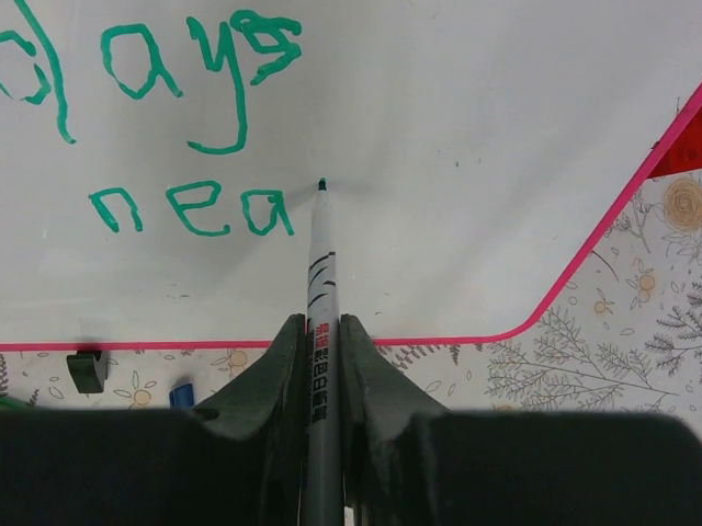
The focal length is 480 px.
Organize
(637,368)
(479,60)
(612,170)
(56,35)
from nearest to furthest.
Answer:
(56,35), (479,60), (612,170), (637,368)

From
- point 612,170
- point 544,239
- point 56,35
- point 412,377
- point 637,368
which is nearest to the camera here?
point 56,35

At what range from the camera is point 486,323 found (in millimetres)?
274

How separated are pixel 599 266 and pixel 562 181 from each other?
0.174 m

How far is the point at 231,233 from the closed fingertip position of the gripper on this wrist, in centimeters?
7.4

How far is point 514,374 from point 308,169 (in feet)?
0.746

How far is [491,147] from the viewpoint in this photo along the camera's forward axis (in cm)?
18.3

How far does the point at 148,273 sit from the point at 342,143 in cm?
10.9

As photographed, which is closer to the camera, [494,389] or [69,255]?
[69,255]

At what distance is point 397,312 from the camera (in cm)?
25.8

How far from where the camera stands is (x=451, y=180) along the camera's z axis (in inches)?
7.59

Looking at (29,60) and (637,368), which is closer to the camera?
(29,60)

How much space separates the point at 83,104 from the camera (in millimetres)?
150

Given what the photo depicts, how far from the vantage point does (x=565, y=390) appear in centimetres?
33.9

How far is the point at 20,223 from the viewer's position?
0.182m

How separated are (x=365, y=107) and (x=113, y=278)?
139 millimetres

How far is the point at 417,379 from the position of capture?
0.314 metres

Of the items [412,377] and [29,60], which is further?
[412,377]

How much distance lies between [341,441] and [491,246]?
150 millimetres

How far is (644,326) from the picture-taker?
13.91 inches

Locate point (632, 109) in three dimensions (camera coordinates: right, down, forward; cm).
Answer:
(10.2, -5.6, 17.8)

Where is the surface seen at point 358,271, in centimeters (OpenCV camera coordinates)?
(0.3, 0.4, 22.8)

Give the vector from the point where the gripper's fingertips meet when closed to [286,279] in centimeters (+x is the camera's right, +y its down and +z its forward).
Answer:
(-2.2, -1.2, 7.8)

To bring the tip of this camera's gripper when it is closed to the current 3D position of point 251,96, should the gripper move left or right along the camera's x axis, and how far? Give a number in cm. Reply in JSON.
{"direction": "left", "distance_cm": 2.4}

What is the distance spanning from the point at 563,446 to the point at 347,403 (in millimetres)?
65

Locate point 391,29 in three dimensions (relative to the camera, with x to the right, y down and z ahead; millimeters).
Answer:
(12, -71, 146)

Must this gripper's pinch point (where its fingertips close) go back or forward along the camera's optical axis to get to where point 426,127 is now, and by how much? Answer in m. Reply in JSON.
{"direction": "forward", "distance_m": 0.024}
